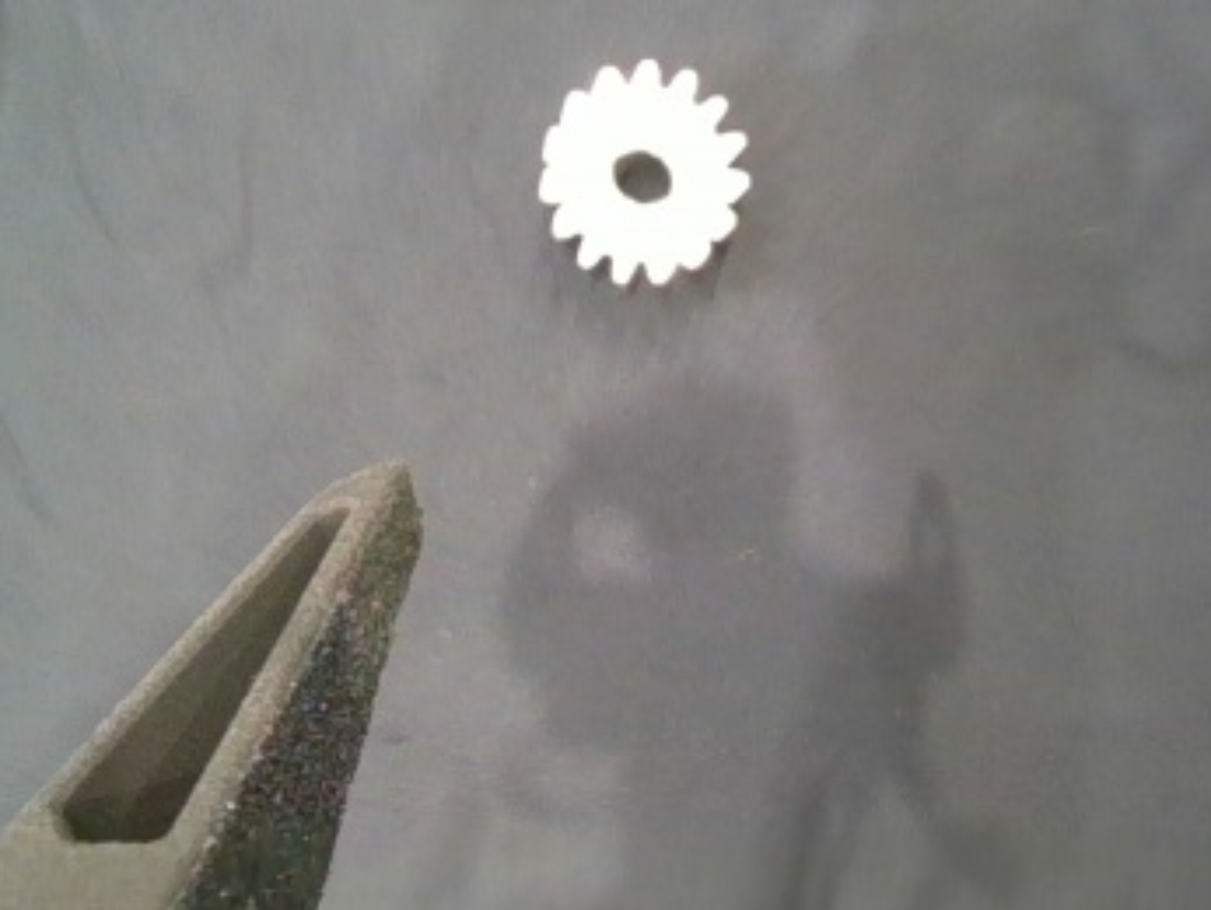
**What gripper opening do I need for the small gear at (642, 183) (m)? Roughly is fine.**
The small gear at (642, 183): about 0.05 m.

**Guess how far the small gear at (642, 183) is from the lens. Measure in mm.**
It's about 289 mm away.

